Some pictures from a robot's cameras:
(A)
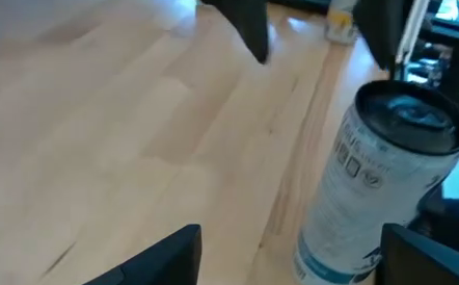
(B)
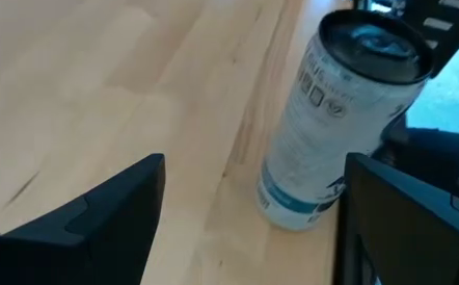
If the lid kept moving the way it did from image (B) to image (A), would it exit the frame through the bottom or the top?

the bottom

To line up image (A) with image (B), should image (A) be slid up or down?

up

